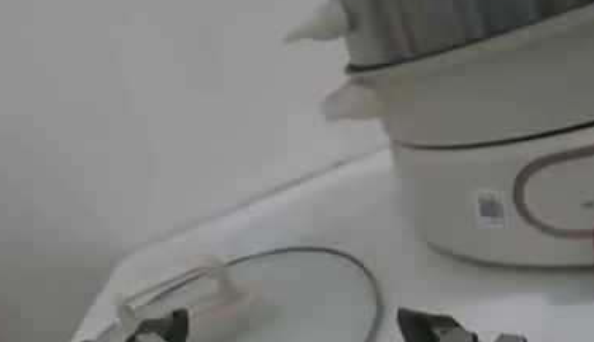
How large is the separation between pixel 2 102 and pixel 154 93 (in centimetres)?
20.9

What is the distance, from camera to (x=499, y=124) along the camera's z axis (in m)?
0.293

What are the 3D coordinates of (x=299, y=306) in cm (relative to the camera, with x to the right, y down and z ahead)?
(0.1, 10.6, 40.6)

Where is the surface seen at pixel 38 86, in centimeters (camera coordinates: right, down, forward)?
(-34.9, -11.3, 69.0)

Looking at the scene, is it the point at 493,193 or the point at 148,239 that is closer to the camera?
the point at 493,193

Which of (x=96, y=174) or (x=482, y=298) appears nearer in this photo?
(x=482, y=298)

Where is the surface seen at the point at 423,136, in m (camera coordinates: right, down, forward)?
(0.079, -0.021, 0.337)

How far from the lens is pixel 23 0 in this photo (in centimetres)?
66.2

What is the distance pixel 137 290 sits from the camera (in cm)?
38.4

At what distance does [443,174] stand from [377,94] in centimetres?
6.8

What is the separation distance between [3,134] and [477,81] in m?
0.651

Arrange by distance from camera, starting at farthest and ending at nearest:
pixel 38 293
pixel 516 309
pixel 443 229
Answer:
pixel 38 293
pixel 443 229
pixel 516 309

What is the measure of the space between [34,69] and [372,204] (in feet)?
1.576

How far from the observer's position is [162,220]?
2.456 ft

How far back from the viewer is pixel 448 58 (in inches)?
11.29

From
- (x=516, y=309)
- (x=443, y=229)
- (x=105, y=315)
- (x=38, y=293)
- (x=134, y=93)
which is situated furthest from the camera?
(x=38, y=293)

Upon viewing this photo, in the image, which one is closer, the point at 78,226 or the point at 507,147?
the point at 507,147

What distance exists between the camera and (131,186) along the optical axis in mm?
733

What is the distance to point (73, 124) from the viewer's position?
0.706m

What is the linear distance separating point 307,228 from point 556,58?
34.1cm

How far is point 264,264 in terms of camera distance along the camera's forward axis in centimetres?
50.6

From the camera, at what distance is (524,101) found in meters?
0.280

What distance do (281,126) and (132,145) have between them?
8.23 inches
